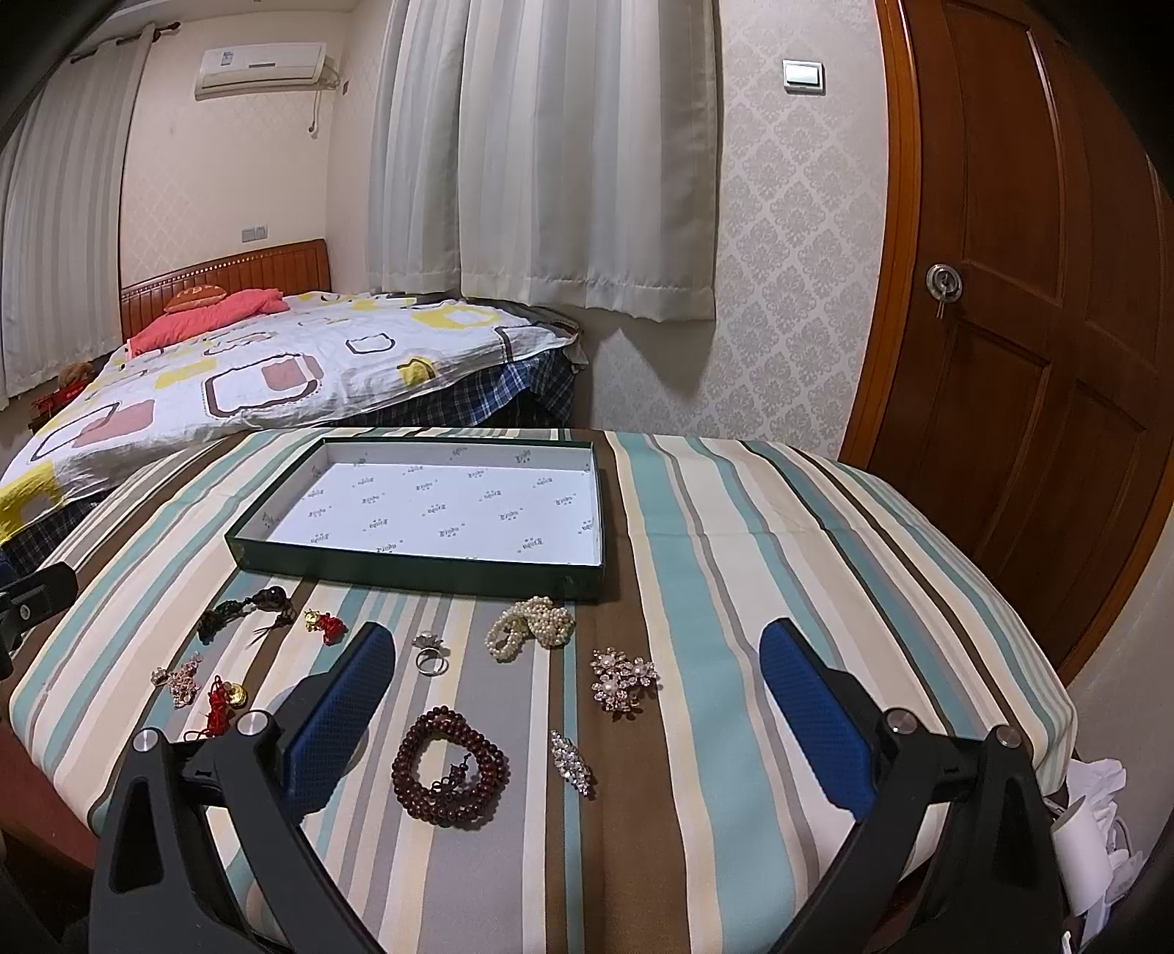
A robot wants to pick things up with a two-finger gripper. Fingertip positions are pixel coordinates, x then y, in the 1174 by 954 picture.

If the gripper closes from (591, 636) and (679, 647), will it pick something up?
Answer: No

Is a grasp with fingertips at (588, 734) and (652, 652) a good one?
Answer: Yes

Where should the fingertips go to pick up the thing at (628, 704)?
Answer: [[573, 677], [668, 693]]

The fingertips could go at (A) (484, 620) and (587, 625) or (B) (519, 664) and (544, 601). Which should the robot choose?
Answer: A

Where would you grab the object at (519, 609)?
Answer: [[493, 616], [574, 645]]

